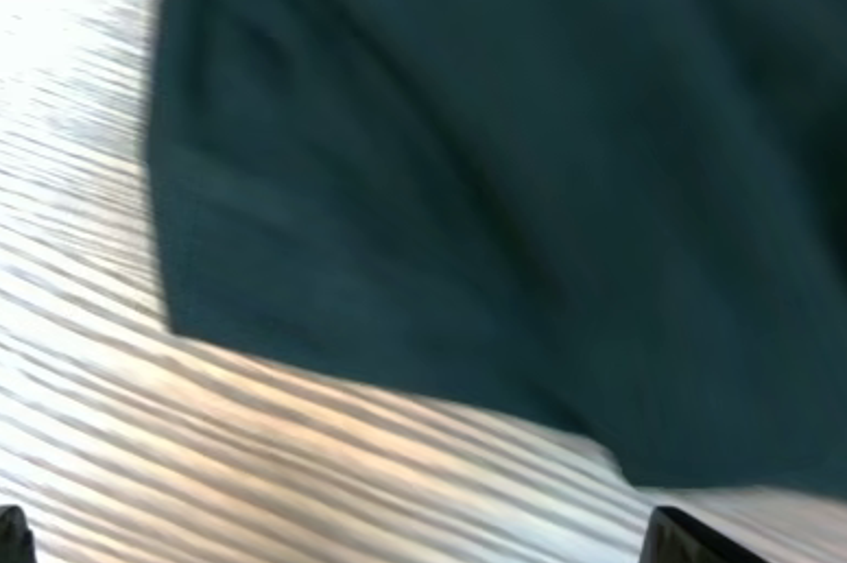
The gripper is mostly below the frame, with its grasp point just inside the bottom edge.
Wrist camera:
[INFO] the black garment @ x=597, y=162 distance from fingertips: 13.4 cm
